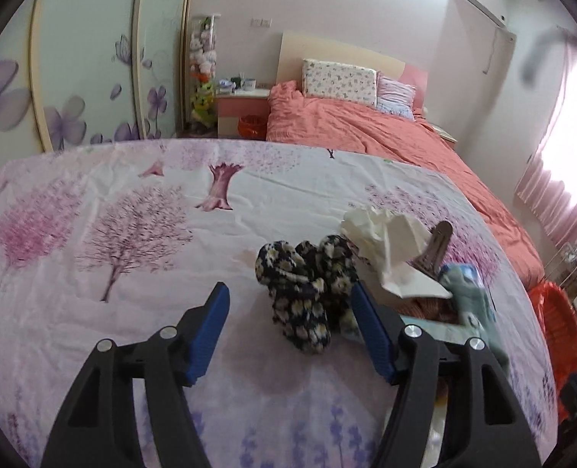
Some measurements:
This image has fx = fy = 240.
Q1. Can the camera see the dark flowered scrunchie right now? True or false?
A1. True

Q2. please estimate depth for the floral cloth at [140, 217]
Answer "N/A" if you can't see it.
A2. Roughly 0.20 metres

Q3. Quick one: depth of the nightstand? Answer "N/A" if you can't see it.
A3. Roughly 1.60 metres

